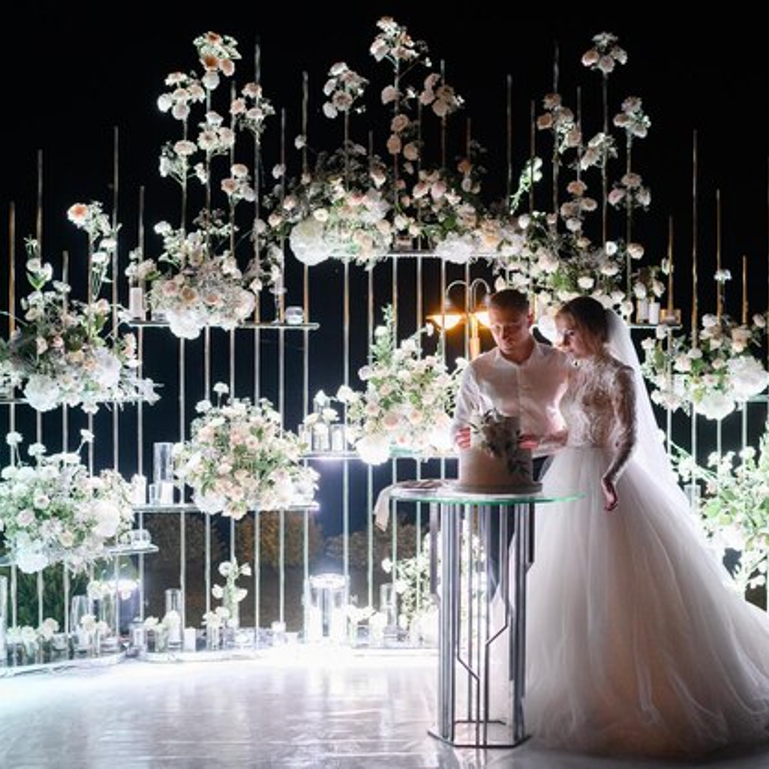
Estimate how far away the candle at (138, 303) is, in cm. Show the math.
Edges: (138, 286), (137, 319)
Actual span ≈ 17.7 cm
Span in pixels = √((138 − 137)² + (319 − 286)²) = 33 px
Focal length ≈ 1290 px
Distance from the camera = focal length × actual span / span in pixels = 1290 × 17.7 / 33 = 691.9 cm
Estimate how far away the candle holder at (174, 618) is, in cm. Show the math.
Edges: (173, 588), (172, 649)
Actual span ≈ 33.5 cm
Span in pixels = √((173 − 172)² + (649 − 588)²) = 61 px
Distance from the camera = focal length × actual span / span in pixels = 1290 × 33.5 / 61 = 708.4 cm
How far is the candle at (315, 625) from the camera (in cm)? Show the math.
Edges: (314, 603), (314, 643)
Actual span ≈ 22.1 cm
Span in pixels = 643 − 603 = 40 px
Distance from the camera = focal length × actual span / span in pixels = 1290 × 22.1 / 40 = 712.7 cm
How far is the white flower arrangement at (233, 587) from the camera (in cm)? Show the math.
Edges: (246, 562), (229, 623)
Actual span ≈ 35.1 cm
Span in pixels = √((246 − 229)² + (623 − 562)²) = 63 px
Distance from the camera = focal length × actual span / span in pixels = 1290 × 35.1 / 63 = 718.7 cm
